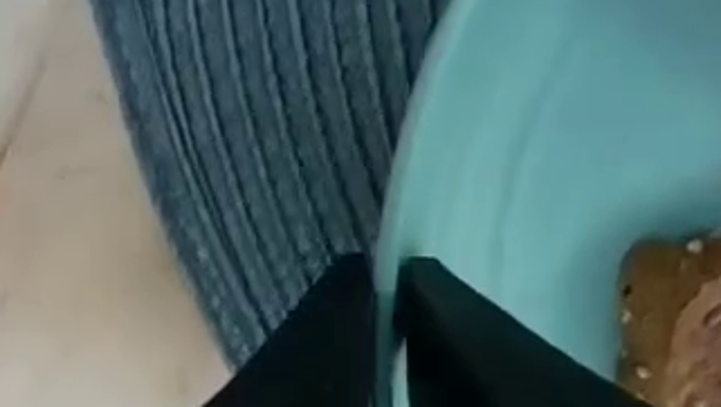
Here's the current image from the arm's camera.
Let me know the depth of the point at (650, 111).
12.9 cm.
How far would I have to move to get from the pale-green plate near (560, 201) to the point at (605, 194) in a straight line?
0.9 cm.
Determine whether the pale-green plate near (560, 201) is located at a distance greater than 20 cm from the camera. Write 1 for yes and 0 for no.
0
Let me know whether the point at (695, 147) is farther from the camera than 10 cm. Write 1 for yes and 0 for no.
1
